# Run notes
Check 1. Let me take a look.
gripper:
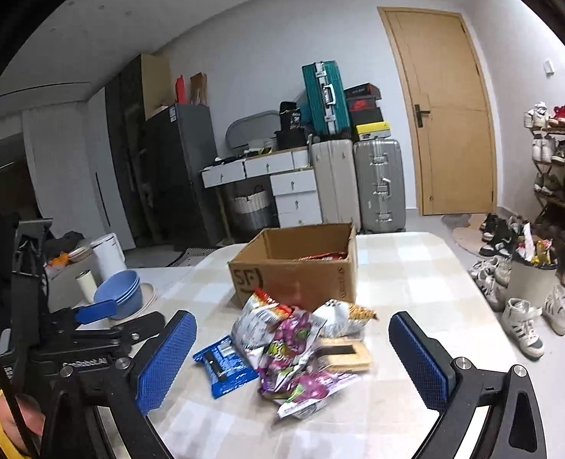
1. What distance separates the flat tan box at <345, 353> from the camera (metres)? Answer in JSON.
{"estimate_m": 0.23}
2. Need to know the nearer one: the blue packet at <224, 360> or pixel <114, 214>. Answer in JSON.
{"estimate": "blue packet at <224, 360>"}
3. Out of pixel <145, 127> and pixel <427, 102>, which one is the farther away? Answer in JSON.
{"estimate": "pixel <145, 127>"}
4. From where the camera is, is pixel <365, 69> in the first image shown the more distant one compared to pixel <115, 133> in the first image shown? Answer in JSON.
{"estimate": false}
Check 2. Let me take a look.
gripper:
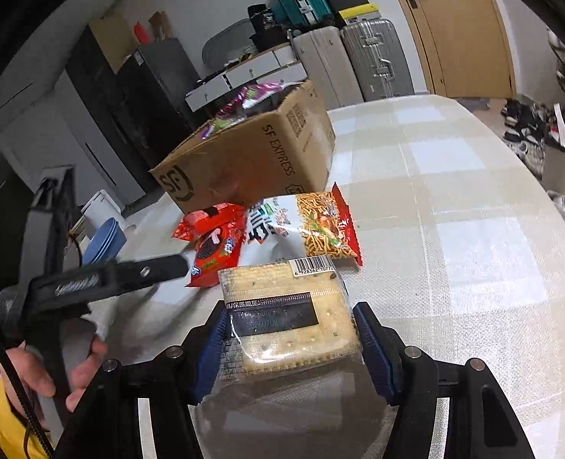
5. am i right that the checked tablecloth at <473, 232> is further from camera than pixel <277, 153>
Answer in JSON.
{"estimate": false}
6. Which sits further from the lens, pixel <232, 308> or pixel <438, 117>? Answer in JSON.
{"estimate": "pixel <438, 117>"}
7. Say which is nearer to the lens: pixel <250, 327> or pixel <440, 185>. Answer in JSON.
{"estimate": "pixel <250, 327>"}
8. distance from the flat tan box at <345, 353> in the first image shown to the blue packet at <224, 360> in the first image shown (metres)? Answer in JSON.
{"estimate_m": 0.16}
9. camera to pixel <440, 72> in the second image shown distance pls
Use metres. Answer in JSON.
{"estimate_m": 1.20}
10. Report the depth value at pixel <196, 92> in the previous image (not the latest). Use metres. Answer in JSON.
{"estimate_m": 1.96}
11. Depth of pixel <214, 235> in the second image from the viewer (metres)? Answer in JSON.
{"estimate_m": 0.20}
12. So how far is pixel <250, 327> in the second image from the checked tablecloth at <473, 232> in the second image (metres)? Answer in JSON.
{"estimate_m": 0.16}
